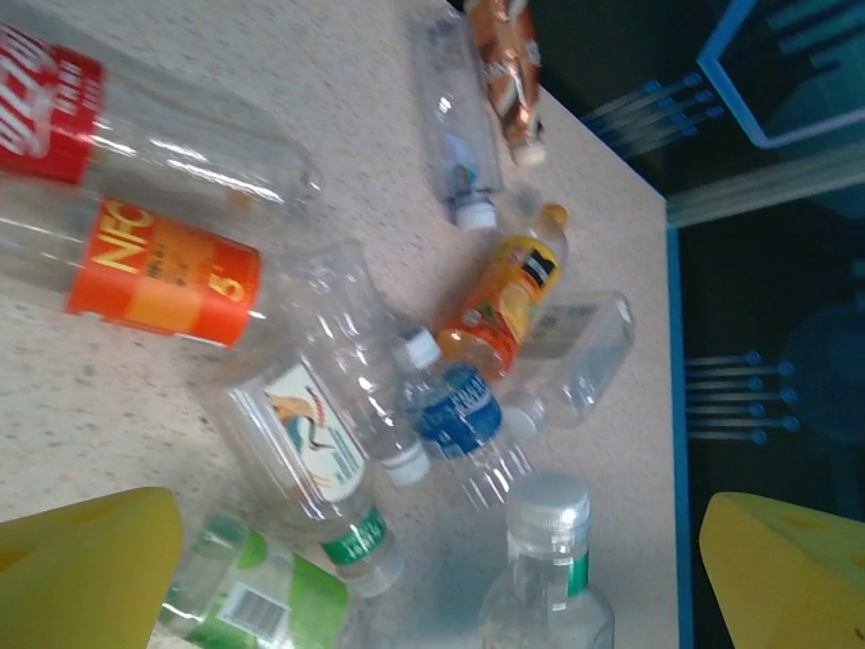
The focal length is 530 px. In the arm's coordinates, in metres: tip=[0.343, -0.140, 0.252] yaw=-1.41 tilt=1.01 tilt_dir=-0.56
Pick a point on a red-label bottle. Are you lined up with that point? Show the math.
Red-label bottle: at (41, 95)
Spot straight below the gripper: (95, 465)
Error right in the picture: about -0.052 m
Error up in the picture: about 0.149 m
Picture right, in the arm's axes = (cos(yaw), sin(yaw)) = (cos(-1.41), sin(-1.41)) = (0.160, -0.987)
Picture up, in the arm's axes = (-sin(yaw), cos(yaw)) = (0.987, 0.160)
Move = error right * picture right + error up * picture up = -0.052 * (0.160, -0.987) + 0.149 * (0.987, 0.160) = (0.139, 0.075) m
Goal = tip + move = (0.343, -0.140) + (0.139, 0.075) = (0.482, -0.065) m
Distance to move = sqrt(0.139^2 + 0.075^2) = 0.158 m
Lined up (within 0.02 m)? 0.158 >= 0.02, so no
